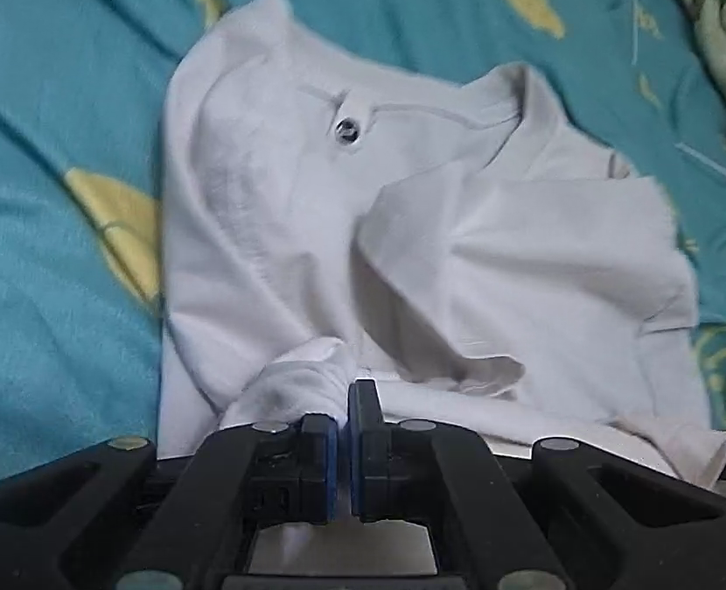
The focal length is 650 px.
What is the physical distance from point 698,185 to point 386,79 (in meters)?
0.396

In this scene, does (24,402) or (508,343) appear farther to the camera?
(508,343)

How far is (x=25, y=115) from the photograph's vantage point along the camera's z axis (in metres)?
0.212

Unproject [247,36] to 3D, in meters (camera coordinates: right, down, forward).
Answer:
(-0.048, -0.108, 0.258)

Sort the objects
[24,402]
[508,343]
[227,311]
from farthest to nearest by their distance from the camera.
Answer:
[508,343]
[227,311]
[24,402]

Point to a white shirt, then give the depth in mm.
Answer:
[424,228], 233 mm

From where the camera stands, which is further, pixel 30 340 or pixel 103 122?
pixel 103 122

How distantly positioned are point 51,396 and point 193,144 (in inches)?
4.01

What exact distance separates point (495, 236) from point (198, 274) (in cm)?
11.9

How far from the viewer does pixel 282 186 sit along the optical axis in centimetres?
22.2

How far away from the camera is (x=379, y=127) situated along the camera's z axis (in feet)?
0.926

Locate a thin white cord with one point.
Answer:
(636, 31)

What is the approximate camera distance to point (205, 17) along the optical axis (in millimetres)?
276

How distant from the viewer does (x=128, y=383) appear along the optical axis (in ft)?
0.633

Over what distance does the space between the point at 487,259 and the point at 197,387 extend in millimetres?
123

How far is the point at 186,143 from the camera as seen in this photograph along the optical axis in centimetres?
22.3

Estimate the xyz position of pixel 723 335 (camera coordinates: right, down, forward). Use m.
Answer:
(0.246, 0.032, 0.399)

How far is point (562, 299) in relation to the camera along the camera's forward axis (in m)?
0.272

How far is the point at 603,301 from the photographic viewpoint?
0.285 m
